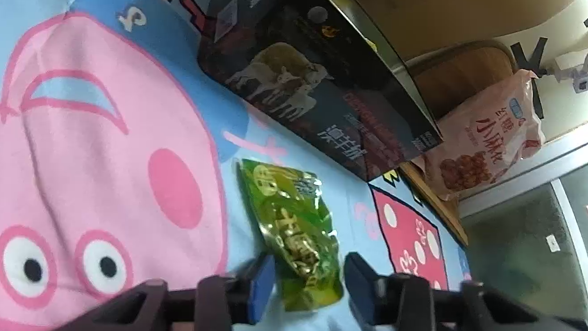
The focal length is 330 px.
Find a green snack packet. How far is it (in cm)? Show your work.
Location: (295, 229)
Endpoints: (275, 165), (323, 307)
Size in the image = sqrt((323 - 275)^2 + (307 - 165)^2) = 150 px
True size: about 8.1 cm
Distance = focal length * true size / size in the image = 330 * 8.1 / 150 = 17.8 cm
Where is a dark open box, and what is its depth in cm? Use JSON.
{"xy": [320, 91], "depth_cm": 20.5}
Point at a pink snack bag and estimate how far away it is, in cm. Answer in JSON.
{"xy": [489, 140], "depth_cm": 43.2}
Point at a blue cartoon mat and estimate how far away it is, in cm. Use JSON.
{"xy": [61, 10], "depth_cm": 10.3}
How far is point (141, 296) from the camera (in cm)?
7.9
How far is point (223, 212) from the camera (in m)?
0.15
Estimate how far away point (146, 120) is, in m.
0.13
